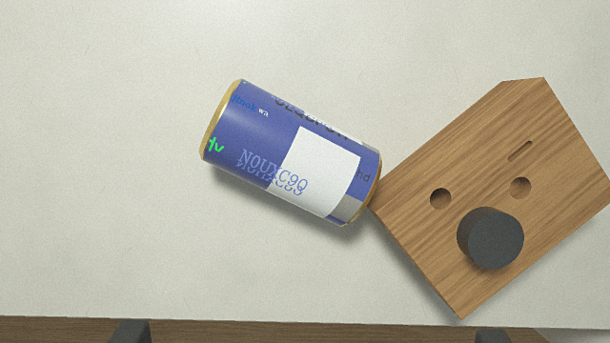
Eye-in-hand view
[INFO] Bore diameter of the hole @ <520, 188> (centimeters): 1.8
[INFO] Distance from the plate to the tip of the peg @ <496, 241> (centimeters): 1.8
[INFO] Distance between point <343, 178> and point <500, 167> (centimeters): 12.2
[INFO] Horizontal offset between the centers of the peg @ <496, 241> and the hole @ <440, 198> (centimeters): 4.5
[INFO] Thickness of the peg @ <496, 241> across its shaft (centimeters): 4.2
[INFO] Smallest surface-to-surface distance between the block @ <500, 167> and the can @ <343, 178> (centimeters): 1.1
